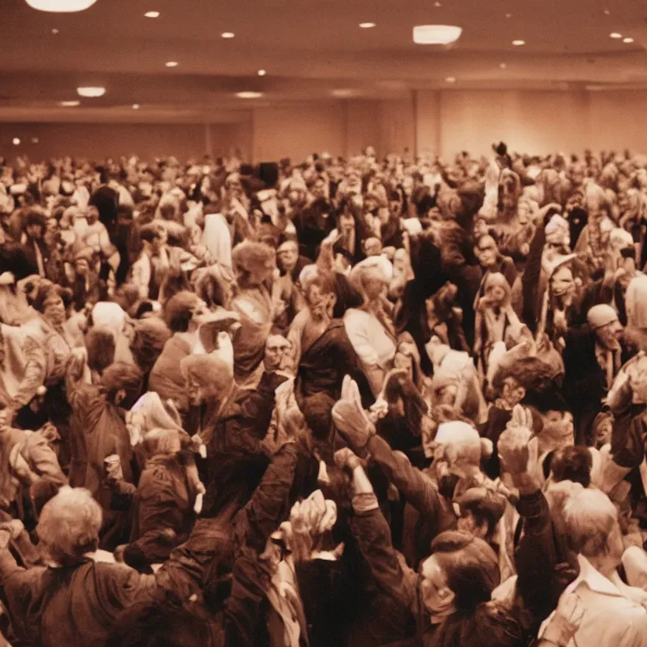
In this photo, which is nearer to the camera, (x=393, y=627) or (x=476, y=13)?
(x=393, y=627)

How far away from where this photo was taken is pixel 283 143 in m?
15.0

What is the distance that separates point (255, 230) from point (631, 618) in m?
5.56

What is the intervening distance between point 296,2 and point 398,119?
29.0 ft

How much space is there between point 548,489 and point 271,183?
29.7 feet

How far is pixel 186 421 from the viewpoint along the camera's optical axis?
13.3ft

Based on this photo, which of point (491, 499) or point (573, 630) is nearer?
point (573, 630)

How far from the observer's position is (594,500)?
2.84m

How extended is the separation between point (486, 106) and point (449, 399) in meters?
11.0

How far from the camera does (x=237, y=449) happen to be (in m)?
3.33

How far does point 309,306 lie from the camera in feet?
15.4

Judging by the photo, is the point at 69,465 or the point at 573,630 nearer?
the point at 573,630

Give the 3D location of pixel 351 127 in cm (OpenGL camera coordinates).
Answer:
(38, 268, -1517)

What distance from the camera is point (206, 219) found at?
7.53 m

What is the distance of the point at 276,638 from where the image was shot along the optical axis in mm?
2982

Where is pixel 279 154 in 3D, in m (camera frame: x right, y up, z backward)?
(-0.60, 2.28, -14.96)

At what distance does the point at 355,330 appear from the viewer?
4.58 metres

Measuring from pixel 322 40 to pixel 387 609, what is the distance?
6338mm

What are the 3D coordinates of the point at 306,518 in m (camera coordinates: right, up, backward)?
(-0.05, -0.54, -3.06)

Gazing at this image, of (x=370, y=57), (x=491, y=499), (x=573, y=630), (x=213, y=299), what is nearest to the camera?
(x=573, y=630)

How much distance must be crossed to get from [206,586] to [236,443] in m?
0.58

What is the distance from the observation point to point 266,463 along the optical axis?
10.9ft

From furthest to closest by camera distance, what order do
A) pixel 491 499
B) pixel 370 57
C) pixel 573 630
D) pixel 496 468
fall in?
pixel 370 57, pixel 496 468, pixel 491 499, pixel 573 630
